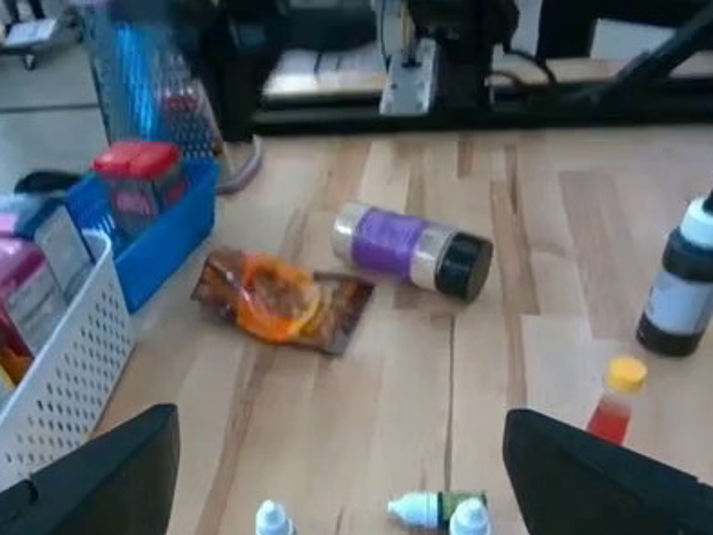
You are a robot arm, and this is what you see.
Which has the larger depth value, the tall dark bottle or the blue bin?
blue bin
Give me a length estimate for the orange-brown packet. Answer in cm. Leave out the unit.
11.7
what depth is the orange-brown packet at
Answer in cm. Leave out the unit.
42.4
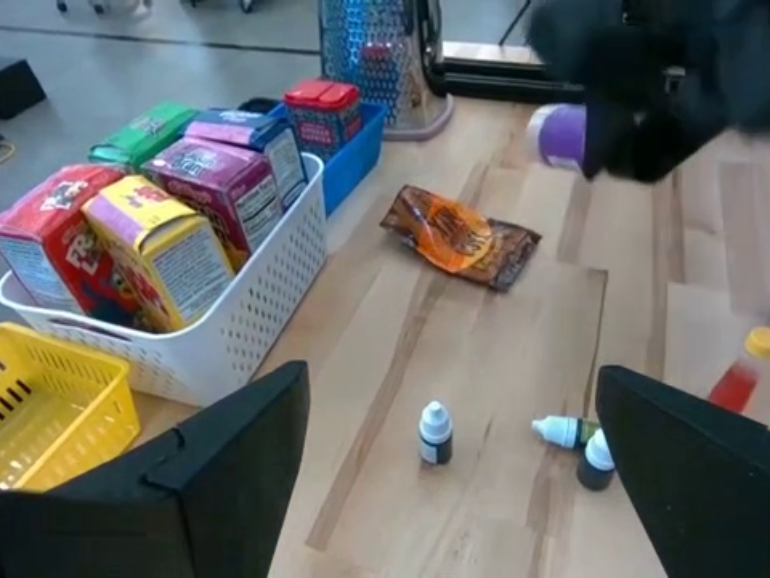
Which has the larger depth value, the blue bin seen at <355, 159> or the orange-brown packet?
blue bin
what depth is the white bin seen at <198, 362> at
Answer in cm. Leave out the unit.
29.9
